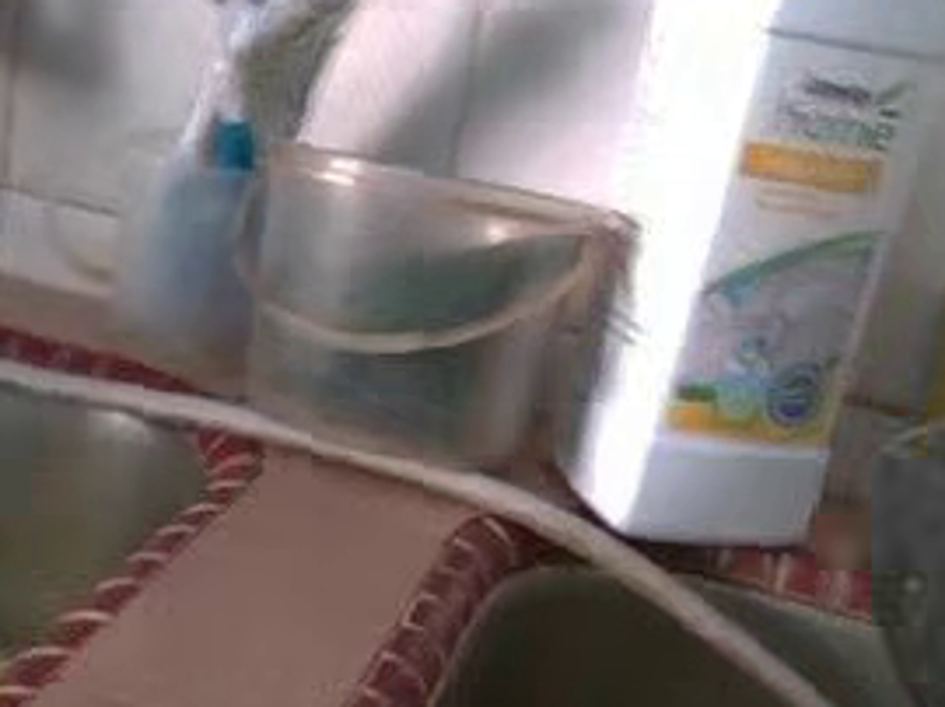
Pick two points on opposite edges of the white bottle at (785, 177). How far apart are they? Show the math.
Physical span: about 8.3 cm
Edge pixels: (634, 129), (901, 214)
Span in the image = sqrt((901 - 634)^2 + (214 - 129)^2) = 280 px
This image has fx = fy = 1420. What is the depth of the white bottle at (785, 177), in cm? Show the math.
Depth = focal length * physical span / span in the image = 1420 * 8.3 / 280 = 42.1 cm
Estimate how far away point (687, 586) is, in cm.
45.0
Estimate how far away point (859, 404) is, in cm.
50.1
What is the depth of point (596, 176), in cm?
51.8
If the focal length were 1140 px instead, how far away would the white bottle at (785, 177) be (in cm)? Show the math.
Depth = focal length * physical span / span in the image = 1140 * 8.3 / 280 = 33.8 cm
